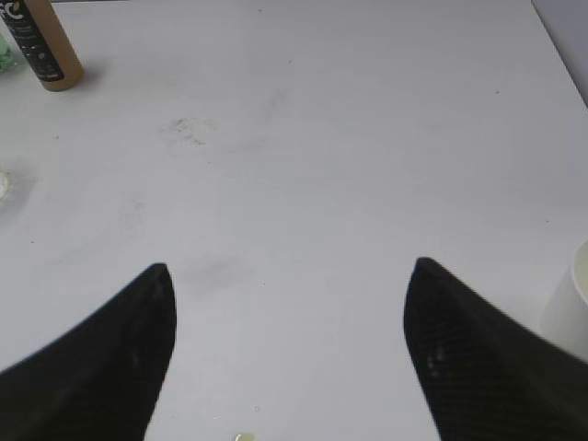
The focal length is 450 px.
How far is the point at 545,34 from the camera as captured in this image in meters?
0.540

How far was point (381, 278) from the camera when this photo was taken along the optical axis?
14.22 inches

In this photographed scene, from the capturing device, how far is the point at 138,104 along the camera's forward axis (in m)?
0.504

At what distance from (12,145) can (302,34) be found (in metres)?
0.355

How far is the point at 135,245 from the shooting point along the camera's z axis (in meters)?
0.391

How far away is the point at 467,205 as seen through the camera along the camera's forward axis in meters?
0.399

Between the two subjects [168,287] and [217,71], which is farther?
[217,71]

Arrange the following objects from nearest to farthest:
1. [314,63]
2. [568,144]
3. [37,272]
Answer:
[37,272] → [568,144] → [314,63]

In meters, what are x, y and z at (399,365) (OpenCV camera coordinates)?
(0.074, 0.101, 0.321)

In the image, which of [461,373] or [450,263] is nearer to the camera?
[461,373]

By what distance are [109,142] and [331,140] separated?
0.230 metres

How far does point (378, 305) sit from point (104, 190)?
274mm

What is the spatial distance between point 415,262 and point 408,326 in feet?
0.823

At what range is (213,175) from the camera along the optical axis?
17.12 inches

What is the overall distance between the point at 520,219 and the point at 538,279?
0.057m

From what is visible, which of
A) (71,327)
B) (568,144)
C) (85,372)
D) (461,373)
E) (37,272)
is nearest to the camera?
(85,372)

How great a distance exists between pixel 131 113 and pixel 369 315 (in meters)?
0.337

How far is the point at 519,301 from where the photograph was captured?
346 mm

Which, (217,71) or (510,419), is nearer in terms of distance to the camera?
(510,419)

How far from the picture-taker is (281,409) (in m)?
0.308

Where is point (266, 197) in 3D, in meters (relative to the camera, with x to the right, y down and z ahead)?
(-0.025, -0.021, 0.415)

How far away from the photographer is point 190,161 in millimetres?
447

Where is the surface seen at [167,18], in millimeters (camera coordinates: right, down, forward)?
(-170, -272, 604)
